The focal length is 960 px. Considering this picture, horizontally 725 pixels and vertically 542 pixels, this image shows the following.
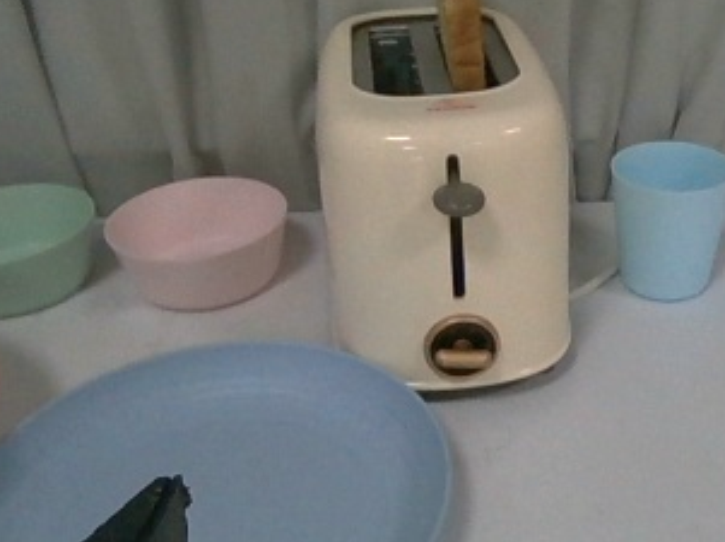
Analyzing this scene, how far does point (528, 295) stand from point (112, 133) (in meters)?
0.36

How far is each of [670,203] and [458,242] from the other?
0.550 ft

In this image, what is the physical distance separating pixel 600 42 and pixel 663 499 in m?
0.33

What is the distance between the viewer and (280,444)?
0.51 metres

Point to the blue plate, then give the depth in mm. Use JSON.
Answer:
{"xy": [210, 511], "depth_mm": 471}

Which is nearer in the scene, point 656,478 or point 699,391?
point 656,478

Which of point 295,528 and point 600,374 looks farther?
point 600,374

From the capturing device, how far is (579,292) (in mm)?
611

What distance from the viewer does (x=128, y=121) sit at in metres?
0.71

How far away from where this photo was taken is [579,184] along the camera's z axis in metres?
0.71

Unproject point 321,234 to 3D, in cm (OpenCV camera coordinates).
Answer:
(-2.8, -2.6, 70.9)

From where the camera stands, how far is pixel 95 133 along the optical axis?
0.71 m

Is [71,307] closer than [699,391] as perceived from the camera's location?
No

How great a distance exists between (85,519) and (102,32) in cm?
34.3

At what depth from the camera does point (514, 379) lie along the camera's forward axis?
517 mm

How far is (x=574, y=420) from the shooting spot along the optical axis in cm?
51.0

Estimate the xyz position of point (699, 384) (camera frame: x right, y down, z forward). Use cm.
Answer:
(19.1, 6.4, 52.7)

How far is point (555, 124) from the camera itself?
0.47 metres
